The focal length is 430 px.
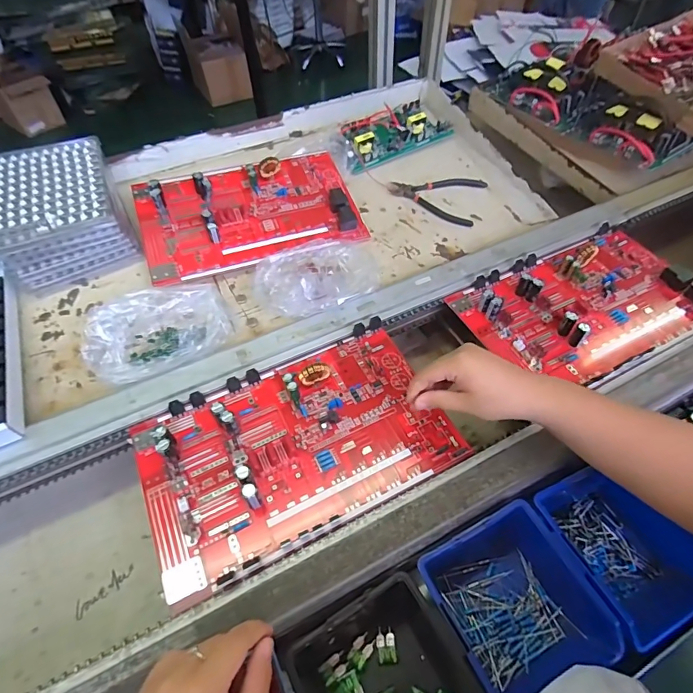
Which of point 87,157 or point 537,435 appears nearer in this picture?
point 537,435

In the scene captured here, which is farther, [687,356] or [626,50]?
[626,50]

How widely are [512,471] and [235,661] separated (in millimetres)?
288

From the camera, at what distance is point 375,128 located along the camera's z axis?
79.8 cm

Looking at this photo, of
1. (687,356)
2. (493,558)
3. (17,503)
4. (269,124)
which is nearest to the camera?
(493,558)

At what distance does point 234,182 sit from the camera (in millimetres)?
687

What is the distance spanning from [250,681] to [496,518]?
0.232 meters

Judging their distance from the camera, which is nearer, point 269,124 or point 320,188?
point 320,188

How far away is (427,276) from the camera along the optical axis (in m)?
0.598

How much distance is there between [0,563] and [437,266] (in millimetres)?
664

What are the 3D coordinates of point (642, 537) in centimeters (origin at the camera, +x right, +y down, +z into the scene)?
(29.8, 19.3, 43.0)

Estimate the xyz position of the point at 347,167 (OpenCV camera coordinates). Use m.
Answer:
(0.001, -0.303, 0.720)

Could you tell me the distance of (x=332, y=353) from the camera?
20.98 inches

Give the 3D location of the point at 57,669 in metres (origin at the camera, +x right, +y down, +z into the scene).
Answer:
(-0.300, 0.335, 0.443)

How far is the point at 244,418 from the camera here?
0.479 m

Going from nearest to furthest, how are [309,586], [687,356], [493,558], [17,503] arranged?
[309,586] → [493,558] → [687,356] → [17,503]

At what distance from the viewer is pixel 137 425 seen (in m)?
0.479

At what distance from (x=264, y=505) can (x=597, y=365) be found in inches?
16.24

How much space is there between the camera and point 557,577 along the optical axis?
40.2cm

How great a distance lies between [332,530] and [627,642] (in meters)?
0.255

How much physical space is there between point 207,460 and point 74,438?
15.1 centimetres

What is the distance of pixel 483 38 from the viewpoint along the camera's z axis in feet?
7.409

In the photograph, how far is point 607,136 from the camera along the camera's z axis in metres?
0.778
